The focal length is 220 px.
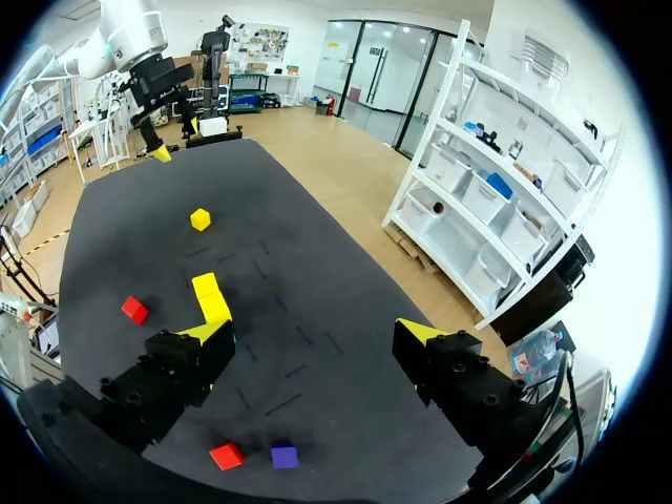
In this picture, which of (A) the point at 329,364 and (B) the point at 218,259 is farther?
(B) the point at 218,259

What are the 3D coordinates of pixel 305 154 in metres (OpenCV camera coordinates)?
(-0.187, -0.987, 2.296)

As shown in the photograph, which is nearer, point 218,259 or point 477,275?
point 218,259

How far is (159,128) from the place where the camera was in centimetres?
230.8

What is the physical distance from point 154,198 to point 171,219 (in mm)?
115

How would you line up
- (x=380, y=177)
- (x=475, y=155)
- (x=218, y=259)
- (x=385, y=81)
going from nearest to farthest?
(x=218, y=259) → (x=475, y=155) → (x=380, y=177) → (x=385, y=81)

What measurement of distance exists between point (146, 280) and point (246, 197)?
0.303m

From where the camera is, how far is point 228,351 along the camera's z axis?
10.3 cm

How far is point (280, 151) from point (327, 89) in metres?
2.295

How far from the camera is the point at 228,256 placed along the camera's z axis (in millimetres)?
386

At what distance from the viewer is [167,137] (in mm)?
2139

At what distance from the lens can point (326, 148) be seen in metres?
2.531

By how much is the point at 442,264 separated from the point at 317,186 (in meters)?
1.232

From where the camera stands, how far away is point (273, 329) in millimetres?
316

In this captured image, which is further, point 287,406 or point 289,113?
point 289,113

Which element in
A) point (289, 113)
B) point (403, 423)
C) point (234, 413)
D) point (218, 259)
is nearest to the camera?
point (234, 413)

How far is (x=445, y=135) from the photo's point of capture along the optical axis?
1.467 metres

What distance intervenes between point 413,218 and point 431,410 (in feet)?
4.700

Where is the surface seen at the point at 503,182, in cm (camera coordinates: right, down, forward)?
(121.2, -41.9, 107.1)

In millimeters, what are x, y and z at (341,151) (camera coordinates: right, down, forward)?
(244, -1155, 2583)

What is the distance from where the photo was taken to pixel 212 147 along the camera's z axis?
66.1 centimetres

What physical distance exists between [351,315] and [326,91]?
4331mm

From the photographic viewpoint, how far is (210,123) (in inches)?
75.62
